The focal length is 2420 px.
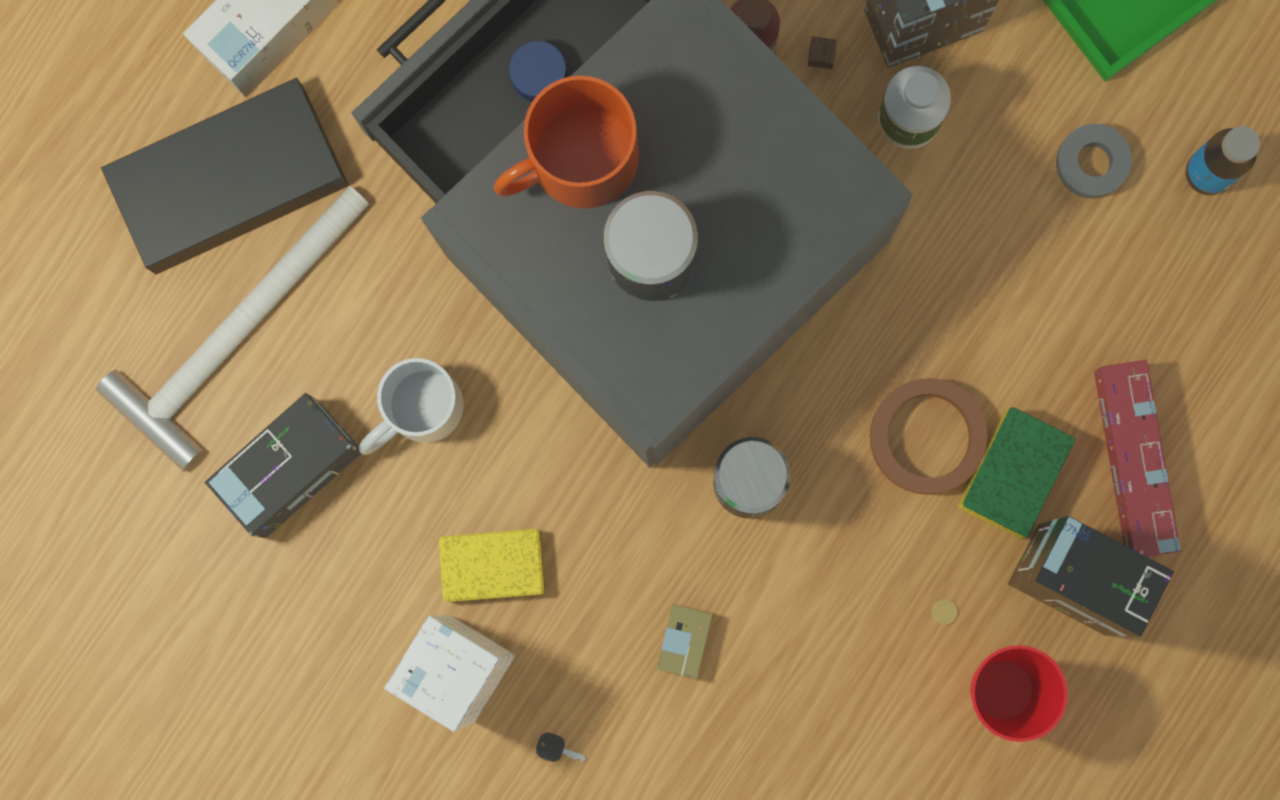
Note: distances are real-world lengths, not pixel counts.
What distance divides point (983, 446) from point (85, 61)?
35.57 inches

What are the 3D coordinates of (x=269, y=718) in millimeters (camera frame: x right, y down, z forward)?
(-336, 289, 2196)

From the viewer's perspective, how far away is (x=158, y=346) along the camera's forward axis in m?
2.229

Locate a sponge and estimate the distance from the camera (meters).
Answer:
[1016, 472], 2.163 meters

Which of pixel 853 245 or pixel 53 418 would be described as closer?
pixel 853 245

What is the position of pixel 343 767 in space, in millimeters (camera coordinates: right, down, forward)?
(-268, 333, 2191)

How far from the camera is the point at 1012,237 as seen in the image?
222.3cm

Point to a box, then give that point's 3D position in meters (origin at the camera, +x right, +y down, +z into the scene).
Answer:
[684,641], at (0.040, 0.216, 2.168)

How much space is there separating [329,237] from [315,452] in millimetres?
208

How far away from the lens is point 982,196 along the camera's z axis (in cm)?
222.7

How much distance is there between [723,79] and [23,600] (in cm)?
80.0

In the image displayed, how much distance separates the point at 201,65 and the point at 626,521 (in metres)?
0.581

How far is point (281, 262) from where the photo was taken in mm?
2211

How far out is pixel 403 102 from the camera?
206.2cm

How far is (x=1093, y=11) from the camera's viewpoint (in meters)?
2.237

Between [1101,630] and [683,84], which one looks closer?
[683,84]

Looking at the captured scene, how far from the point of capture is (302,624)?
7.229 feet

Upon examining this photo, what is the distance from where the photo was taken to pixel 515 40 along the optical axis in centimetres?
212.9
